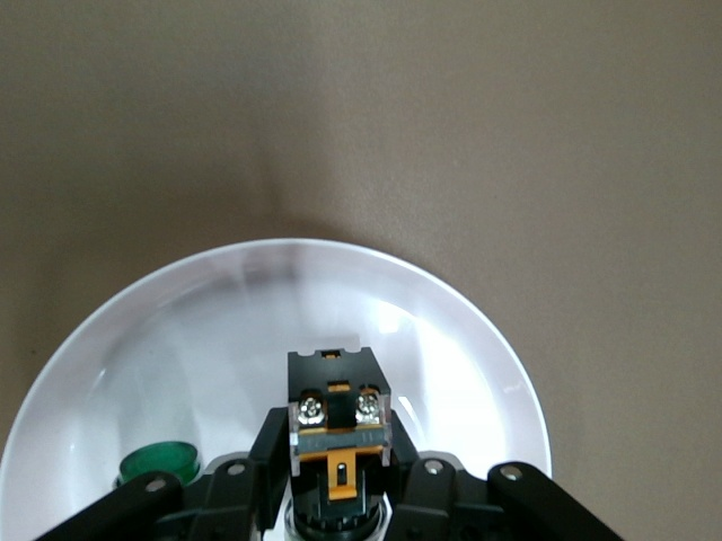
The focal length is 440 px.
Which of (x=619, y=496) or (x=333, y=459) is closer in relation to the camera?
(x=333, y=459)

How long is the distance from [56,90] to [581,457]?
0.237 meters

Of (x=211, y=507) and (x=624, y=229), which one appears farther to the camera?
(x=624, y=229)

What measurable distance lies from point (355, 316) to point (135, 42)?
115mm

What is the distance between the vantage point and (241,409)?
15.2cm

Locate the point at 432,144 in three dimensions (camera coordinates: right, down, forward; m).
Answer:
(0.025, -0.046, 0.158)

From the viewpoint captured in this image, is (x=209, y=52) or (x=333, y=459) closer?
(x=333, y=459)

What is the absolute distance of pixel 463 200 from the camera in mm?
161

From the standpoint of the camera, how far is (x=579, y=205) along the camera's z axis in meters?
0.168

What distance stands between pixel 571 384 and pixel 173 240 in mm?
162

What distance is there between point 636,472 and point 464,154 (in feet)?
0.506

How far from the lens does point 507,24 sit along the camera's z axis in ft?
0.514

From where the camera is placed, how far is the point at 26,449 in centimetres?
13.3

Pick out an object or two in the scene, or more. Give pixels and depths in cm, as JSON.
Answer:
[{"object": "plate", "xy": [226, 327], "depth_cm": 14.7}, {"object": "orange switch", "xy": [337, 386], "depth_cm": 12.5}]

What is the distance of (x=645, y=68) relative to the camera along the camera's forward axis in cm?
16.6

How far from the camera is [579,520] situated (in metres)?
0.093

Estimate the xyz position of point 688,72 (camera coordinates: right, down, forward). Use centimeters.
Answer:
(12.6, -7.8, 16.8)

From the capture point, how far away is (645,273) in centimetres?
17.5
